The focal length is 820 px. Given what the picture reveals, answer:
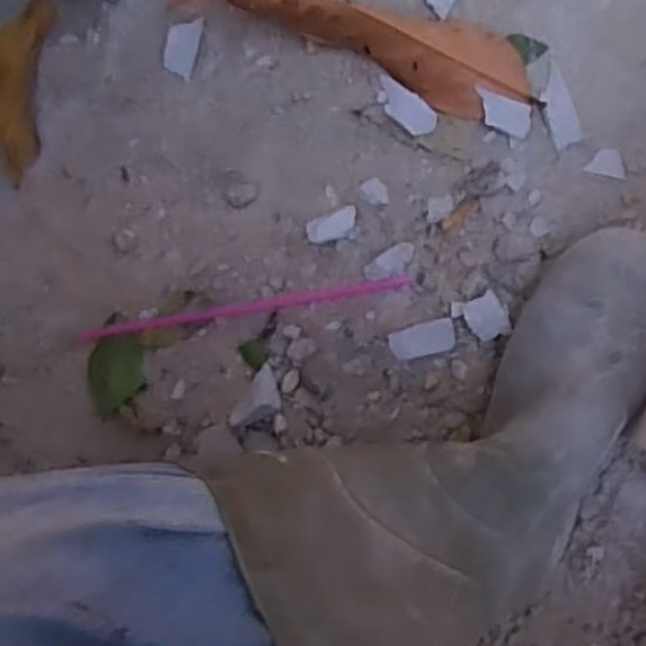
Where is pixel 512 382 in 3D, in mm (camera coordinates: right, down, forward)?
(128, 41, 539)

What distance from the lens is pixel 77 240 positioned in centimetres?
62.9

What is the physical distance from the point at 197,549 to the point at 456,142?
38.3 cm

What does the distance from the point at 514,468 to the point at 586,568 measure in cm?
18.6

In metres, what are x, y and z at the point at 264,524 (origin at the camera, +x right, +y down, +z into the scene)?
(-0.022, 0.080, 0.323)

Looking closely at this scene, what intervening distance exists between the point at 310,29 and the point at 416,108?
9.0 centimetres

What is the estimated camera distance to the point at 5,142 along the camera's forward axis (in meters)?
0.626

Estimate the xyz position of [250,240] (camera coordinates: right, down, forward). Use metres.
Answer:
(-0.050, -0.059, 0.605)

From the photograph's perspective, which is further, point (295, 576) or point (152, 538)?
point (295, 576)

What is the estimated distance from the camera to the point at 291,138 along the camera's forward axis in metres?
0.605

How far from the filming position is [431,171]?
0.587m

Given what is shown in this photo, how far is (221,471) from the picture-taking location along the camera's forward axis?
1.063 feet

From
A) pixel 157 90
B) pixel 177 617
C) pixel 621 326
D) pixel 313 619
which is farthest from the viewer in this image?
pixel 157 90

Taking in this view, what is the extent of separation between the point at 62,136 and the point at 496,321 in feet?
1.152

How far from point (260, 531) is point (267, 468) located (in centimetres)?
3.1

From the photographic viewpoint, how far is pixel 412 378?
1.985 feet

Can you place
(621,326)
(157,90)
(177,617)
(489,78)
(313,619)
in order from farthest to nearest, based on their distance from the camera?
1. (157,90)
2. (489,78)
3. (621,326)
4. (313,619)
5. (177,617)

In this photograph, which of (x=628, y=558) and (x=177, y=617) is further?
(x=628, y=558)

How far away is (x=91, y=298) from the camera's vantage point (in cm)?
62.9

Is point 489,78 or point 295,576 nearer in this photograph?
point 295,576

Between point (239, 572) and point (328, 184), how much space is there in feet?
1.164

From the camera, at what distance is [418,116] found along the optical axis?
58.5cm

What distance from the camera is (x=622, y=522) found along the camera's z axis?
0.590m
